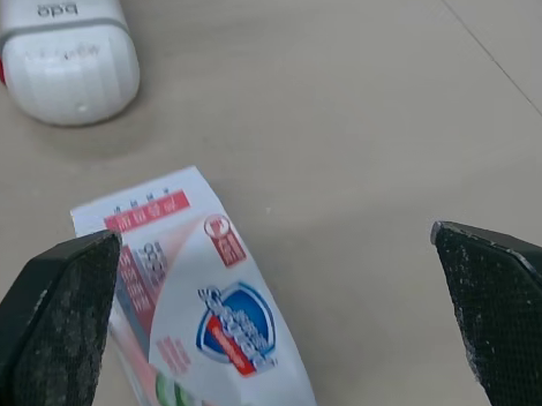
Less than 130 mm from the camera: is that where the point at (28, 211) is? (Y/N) N
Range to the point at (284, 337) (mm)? Looks like 153 mm.
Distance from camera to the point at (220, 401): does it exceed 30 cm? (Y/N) N
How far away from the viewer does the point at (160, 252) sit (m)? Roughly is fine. The camera is 0.17 m from the point at (160, 252).
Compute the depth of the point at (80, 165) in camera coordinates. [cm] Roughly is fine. Estimated at 22 cm.
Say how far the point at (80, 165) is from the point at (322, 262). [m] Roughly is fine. ~0.13 m
